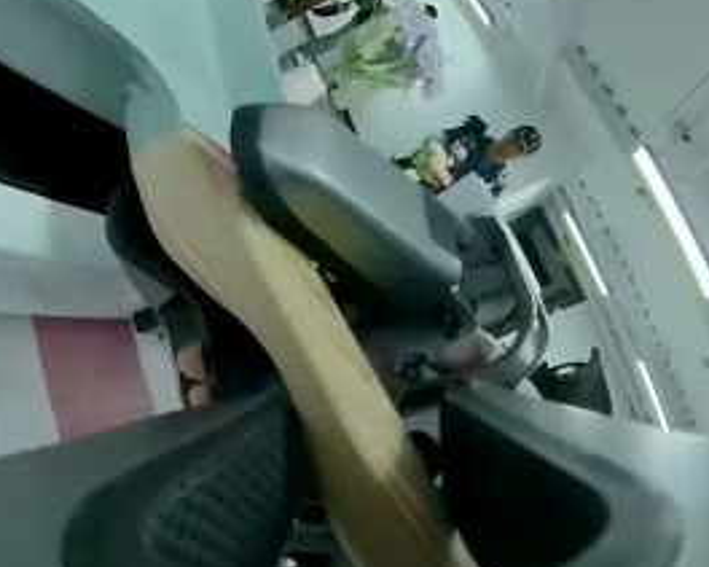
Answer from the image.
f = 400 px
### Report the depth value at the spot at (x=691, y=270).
I'd estimate 2.48 m.

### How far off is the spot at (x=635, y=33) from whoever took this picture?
Close to 2.24 m.

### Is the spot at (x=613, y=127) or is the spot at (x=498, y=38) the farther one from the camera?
The spot at (x=498, y=38) is deeper.

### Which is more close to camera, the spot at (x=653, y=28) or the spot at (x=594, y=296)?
The closer one is the spot at (x=653, y=28).

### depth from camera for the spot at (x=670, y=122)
Maybe 2.43 m.

